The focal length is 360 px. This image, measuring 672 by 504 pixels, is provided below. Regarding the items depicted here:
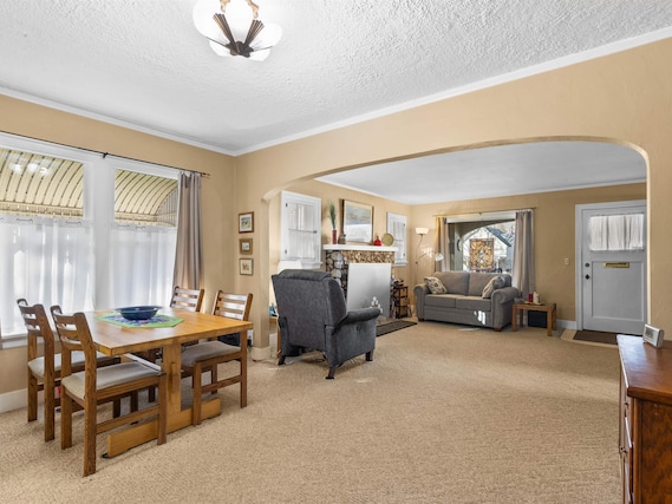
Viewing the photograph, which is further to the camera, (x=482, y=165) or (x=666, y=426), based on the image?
(x=482, y=165)

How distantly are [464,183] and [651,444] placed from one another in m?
5.31

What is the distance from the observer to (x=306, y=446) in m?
2.32

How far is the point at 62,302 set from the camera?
328 centimetres

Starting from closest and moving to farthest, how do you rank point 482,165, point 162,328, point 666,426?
point 666,426
point 162,328
point 482,165

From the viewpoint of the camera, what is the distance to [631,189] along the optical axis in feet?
18.7

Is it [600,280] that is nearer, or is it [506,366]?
[506,366]

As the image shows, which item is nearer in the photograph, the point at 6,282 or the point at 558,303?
the point at 6,282

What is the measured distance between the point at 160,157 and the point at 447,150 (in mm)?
3025

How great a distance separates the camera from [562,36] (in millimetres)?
2089

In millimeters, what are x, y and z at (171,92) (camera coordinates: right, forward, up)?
(-1330, 2964, 1298)

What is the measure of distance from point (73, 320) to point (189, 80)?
1858 mm

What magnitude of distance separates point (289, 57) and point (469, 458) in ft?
9.21

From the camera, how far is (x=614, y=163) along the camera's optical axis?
4.71 meters

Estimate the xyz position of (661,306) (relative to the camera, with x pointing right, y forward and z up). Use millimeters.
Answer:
(1855, 1949, -309)

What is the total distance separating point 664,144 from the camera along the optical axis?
77.5 inches

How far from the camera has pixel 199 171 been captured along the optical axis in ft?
14.1

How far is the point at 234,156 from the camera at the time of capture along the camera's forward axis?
466cm

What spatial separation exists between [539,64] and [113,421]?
3.54 meters

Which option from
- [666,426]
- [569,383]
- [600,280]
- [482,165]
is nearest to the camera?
[666,426]

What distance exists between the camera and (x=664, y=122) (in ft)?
6.47

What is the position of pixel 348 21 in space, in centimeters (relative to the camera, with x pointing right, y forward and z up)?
(8, 203, 131)

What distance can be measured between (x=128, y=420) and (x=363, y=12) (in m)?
2.73
